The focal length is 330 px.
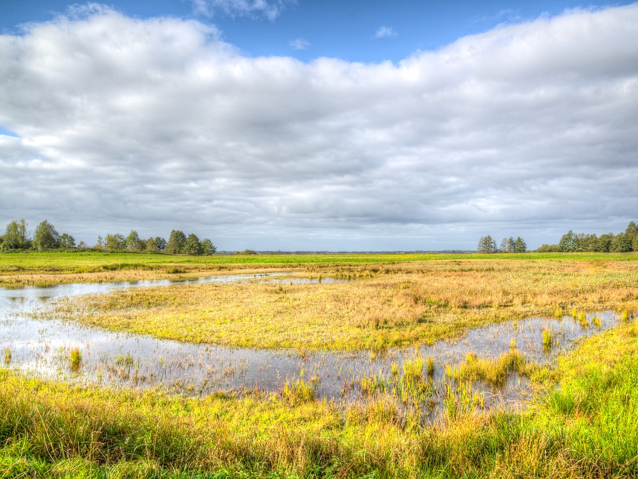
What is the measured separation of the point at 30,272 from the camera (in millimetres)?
53583

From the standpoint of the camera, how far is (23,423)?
575cm

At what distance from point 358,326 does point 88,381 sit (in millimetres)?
11826

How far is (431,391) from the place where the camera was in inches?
383

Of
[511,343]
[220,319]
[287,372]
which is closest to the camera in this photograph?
[287,372]

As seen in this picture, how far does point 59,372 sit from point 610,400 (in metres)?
15.8

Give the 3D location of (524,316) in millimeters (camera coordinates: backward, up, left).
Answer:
(-20397, -4745, -12613)

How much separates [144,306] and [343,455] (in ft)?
74.3

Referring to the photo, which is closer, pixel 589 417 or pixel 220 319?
pixel 589 417

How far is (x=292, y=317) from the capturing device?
19906mm

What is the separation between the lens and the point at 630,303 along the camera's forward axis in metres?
22.6

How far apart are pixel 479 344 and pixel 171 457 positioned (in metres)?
13.2

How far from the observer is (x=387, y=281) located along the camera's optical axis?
133ft

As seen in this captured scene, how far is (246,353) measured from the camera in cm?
1371

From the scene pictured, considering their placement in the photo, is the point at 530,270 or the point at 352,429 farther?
the point at 530,270

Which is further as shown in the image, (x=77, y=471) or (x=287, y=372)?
(x=287, y=372)

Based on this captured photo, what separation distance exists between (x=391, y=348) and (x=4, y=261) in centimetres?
9564

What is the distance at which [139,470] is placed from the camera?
4.76 metres

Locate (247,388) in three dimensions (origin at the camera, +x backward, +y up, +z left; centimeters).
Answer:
(-1007, -452, 215)

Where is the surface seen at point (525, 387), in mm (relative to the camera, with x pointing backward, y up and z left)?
(-9929, -4448, -6177)

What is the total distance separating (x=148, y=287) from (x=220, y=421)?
32472 mm

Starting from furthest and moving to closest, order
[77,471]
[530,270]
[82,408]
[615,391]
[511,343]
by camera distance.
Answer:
[530,270] → [511,343] → [615,391] → [82,408] → [77,471]

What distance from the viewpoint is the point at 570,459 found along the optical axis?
5074 millimetres
